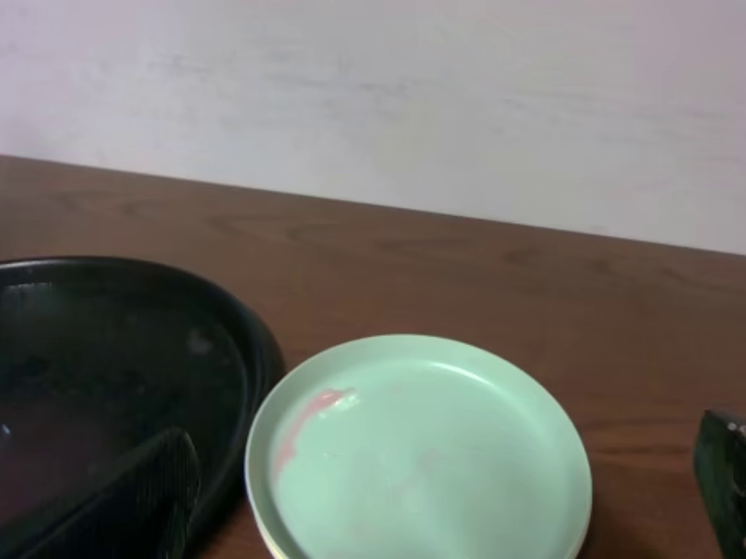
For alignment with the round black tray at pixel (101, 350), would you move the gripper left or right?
left

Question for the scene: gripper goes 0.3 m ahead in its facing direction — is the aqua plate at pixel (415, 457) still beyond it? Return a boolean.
false

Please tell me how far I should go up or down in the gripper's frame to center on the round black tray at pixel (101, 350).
down by 0.126 m

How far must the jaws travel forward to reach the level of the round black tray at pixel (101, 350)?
approximately 0.232 m

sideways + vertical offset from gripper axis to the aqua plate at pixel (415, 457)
left by 0.010 m, then down by 0.147 m

